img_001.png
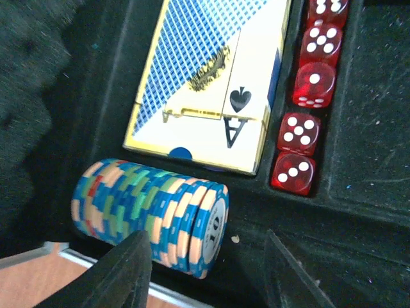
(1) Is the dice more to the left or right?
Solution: right
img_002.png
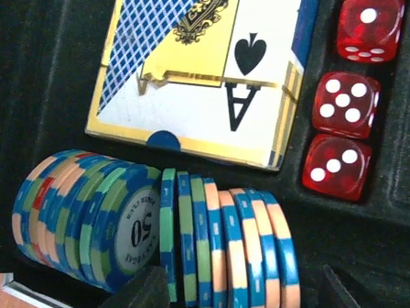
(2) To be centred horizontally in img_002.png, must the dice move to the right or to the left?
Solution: left
